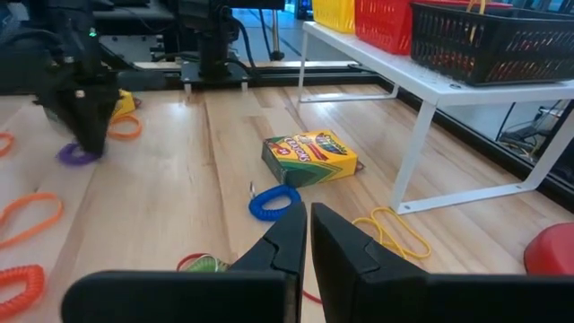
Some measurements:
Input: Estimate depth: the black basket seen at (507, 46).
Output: In camera coordinates, the black basket seen at (507, 46) has a depth of 219mm.
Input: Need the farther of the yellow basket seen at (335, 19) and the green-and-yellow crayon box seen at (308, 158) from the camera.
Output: Comparing how far the yellow basket seen at (335, 19) and the green-and-yellow crayon box seen at (308, 158) are from the camera, the farther is the yellow basket.
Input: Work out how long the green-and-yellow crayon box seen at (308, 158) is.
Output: Physically, the green-and-yellow crayon box seen at (308, 158) is about 106mm in length.
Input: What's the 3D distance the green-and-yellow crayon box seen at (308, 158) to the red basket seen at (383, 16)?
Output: Taking depth into account, the green-and-yellow crayon box seen at (308, 158) and the red basket seen at (383, 16) are 181mm apart.
